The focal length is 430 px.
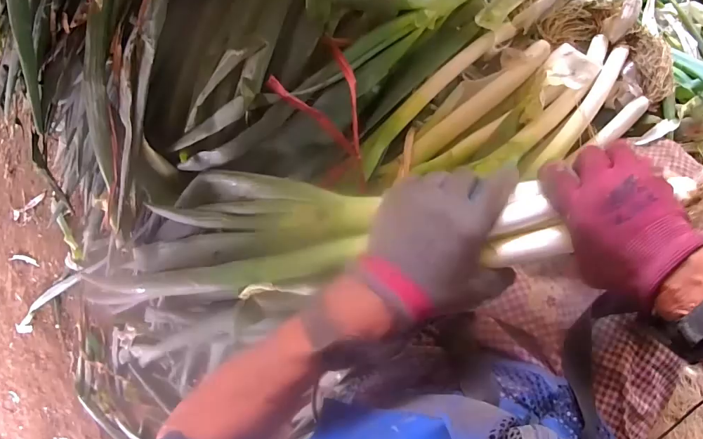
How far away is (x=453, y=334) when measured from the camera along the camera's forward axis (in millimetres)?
413

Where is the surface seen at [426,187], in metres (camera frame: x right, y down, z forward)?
(0.057, -0.025, 0.326)

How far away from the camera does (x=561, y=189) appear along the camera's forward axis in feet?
0.918

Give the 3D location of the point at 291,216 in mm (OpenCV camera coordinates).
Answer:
(-57, -3, 407)

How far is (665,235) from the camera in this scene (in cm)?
23.5

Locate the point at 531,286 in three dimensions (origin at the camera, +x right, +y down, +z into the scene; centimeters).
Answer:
(18.2, 7.1, 41.0)

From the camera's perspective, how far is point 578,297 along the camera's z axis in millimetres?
417

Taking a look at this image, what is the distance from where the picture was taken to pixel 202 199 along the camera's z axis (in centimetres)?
46.5

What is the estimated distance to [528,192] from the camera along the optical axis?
0.322 meters

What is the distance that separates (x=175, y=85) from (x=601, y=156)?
1.447 ft

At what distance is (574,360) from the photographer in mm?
356

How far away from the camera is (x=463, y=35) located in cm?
50.1

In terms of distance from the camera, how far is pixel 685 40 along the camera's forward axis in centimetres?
52.9
